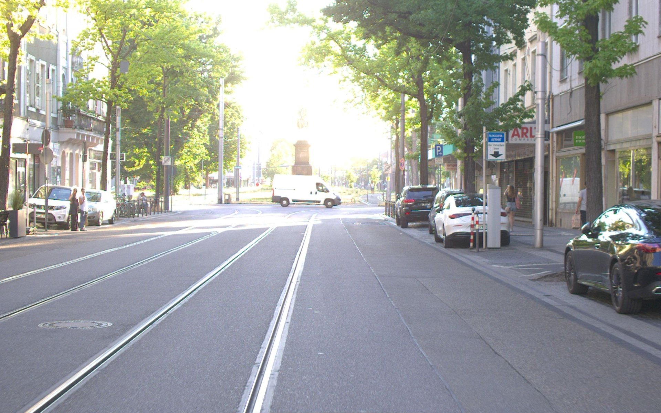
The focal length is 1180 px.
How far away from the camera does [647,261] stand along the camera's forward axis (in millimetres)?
14304

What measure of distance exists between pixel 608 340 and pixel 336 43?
152 feet

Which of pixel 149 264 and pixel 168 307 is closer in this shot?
pixel 168 307

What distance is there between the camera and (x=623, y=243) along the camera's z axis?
15.9 meters

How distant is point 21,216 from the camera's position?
3525 cm

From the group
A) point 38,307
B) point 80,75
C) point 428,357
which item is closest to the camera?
point 428,357

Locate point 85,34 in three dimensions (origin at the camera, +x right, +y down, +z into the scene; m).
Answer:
(-13.91, -9.55, 67.49)

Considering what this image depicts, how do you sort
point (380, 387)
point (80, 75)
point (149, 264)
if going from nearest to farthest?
point (380, 387) → point (149, 264) → point (80, 75)

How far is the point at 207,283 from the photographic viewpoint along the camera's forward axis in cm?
1872

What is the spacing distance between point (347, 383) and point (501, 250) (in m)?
21.9

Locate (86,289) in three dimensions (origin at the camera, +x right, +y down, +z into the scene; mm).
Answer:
(-3608, 1286, 17598)

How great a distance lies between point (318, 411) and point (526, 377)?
8.40 ft

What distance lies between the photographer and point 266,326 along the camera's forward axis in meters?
13.0

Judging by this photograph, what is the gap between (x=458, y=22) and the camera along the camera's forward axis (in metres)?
36.0

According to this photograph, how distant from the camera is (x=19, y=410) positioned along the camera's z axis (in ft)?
26.2

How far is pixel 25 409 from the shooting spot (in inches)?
315

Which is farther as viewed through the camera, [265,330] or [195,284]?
[195,284]

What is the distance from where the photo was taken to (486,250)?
1202 inches

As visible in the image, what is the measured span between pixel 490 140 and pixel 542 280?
58.2ft

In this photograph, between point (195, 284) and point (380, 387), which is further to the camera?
point (195, 284)

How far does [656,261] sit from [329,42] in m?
42.2

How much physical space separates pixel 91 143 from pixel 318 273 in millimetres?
49991

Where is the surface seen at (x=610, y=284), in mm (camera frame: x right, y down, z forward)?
(4288, 1238, 17920)
